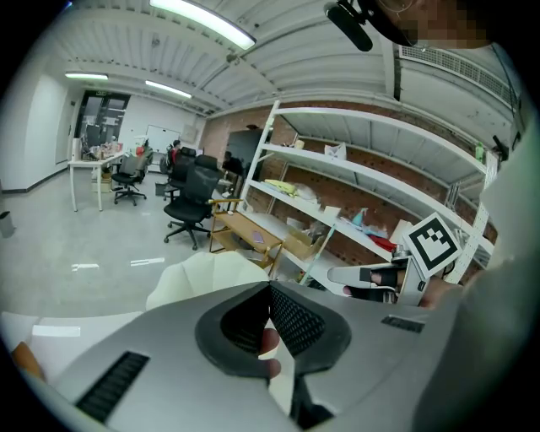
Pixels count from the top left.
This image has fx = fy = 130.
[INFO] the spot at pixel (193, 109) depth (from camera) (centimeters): 328.3
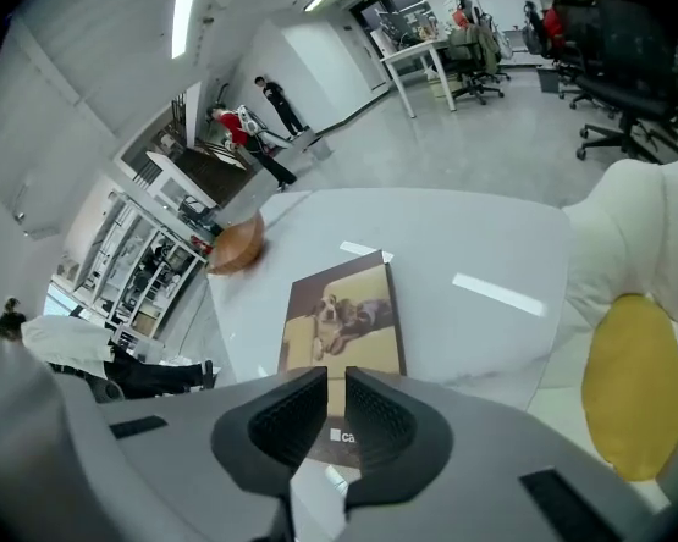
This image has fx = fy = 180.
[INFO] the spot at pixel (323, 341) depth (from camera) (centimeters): 21.2
